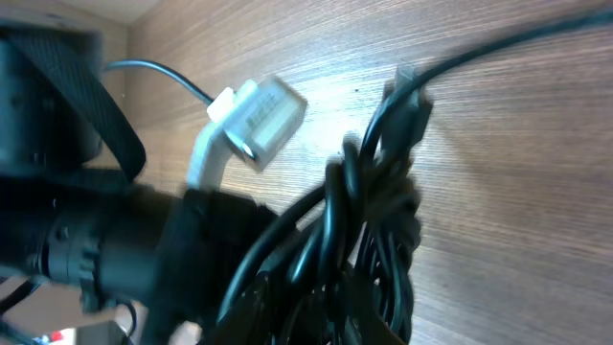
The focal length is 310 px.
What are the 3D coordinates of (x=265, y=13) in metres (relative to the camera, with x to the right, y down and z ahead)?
(-0.052, -0.220, 0.431)

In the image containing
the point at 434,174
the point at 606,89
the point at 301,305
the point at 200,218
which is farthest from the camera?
the point at 434,174

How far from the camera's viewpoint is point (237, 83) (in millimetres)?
473

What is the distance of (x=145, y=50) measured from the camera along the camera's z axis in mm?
733

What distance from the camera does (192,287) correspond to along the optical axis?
12.8 centimetres

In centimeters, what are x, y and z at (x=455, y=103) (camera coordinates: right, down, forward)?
(12.8, -5.7, 26.0)

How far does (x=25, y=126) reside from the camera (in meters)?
0.127

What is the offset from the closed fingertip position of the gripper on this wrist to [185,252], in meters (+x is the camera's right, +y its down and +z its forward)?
(-0.048, -0.002, 0.033)

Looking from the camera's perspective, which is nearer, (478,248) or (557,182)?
(557,182)

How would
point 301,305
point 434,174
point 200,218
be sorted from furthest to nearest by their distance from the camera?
point 434,174, point 200,218, point 301,305

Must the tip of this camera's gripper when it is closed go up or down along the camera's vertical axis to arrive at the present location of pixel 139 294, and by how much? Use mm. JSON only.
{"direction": "down", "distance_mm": 20}

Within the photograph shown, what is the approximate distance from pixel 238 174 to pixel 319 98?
17.7 cm

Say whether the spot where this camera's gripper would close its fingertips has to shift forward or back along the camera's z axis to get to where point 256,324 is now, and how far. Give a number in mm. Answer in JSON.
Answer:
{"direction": "back", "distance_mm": 30}

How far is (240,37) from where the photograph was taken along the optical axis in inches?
18.51

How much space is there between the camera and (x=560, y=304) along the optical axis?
0.210 m

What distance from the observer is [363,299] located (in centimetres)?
7.3

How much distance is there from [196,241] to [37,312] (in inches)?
34.10

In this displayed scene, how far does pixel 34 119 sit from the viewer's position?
0.418 ft

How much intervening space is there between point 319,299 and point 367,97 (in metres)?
0.261

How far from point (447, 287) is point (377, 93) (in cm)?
18.8

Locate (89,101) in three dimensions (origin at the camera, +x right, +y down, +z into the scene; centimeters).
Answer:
(-9.2, -3.1, 13.3)

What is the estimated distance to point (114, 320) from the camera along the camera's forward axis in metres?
0.819

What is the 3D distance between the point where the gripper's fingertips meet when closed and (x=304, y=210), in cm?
3.0

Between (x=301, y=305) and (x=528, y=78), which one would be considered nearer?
(x=301, y=305)

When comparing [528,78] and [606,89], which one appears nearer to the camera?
[606,89]

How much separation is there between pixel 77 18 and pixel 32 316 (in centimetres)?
69.4

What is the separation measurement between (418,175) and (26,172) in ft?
0.880
